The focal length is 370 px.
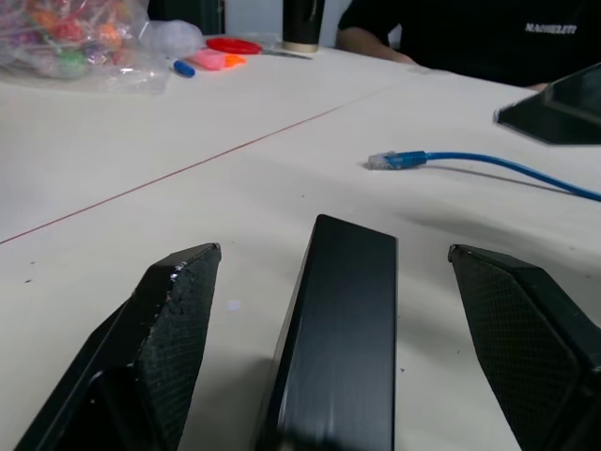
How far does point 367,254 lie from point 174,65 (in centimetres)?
40.9

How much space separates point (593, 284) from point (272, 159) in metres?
0.19

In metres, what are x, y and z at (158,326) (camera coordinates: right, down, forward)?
(-0.025, 0.017, 0.064)

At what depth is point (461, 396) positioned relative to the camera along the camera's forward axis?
10.9cm

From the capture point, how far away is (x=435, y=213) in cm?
20.8

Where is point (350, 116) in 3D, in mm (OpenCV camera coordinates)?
(46, -104, 346)

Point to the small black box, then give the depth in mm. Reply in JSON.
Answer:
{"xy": [336, 348], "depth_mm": 75}

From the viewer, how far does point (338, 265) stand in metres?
0.10

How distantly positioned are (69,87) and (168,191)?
0.22m

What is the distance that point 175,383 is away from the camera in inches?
2.76

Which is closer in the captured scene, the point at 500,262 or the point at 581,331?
the point at 581,331

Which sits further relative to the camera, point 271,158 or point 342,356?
point 271,158

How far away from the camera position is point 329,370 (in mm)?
71

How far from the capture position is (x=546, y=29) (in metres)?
0.66

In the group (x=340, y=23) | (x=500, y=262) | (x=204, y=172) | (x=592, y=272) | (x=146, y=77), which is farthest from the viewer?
(x=340, y=23)

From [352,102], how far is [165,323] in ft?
1.18

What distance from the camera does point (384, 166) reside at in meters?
0.25

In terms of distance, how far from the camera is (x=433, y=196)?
227 millimetres
